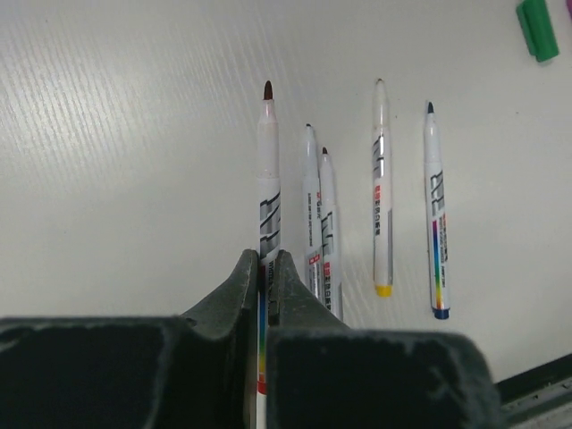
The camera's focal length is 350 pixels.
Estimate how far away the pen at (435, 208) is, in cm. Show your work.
Real size ≈ 13.5 cm
Opposite edges: (430, 102), (441, 319)
Size in the image = √((441 - 430)² + (319 - 102)²) = 217 px
Distance from the camera = focal length · real size / size in the image = 350 · 13.5 / 217 = 21.8 cm
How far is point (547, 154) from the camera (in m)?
0.230
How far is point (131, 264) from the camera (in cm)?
19.3
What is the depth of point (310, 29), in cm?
19.7
